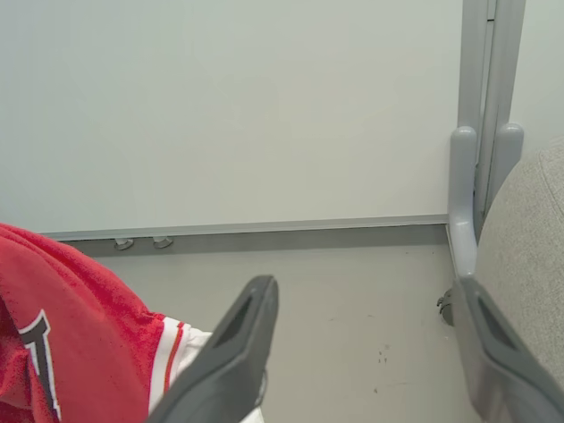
1. Could you estimate how far the surface at [421, 76] is from the camera?
roughly 628 mm
2. Find the depth of the surface at [94, 326].
roughly 257 mm
3. is the surface at [395, 399] behind the surface at [467, 251] depth-wise
Return a boolean.
false
4. hey which is further back, the surface at [138, 205] or the surface at [248, 10]
the surface at [138, 205]
5. What's the camera depth reading for the surface at [396, 63]?
roughly 626 mm
6. How much is the distance from the surface at [248, 10] to the surface at [94, 326]?
roughly 506 mm
